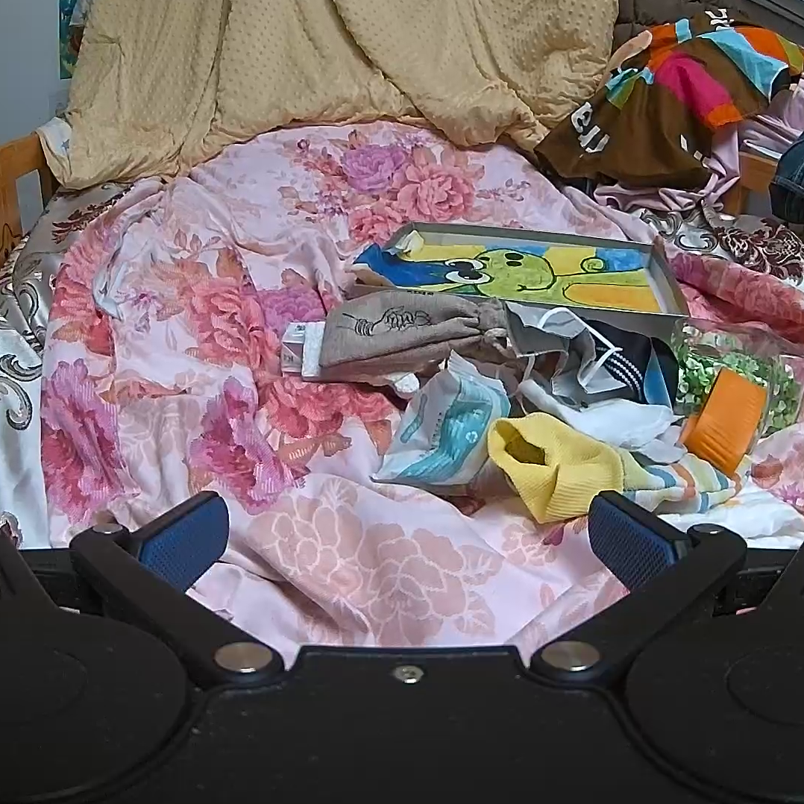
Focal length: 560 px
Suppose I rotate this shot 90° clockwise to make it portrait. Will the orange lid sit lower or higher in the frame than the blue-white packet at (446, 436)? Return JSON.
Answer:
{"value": "lower"}
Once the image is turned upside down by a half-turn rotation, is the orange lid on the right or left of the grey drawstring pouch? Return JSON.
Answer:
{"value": "left"}
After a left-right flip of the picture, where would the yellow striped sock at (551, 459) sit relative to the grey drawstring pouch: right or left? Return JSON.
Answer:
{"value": "left"}
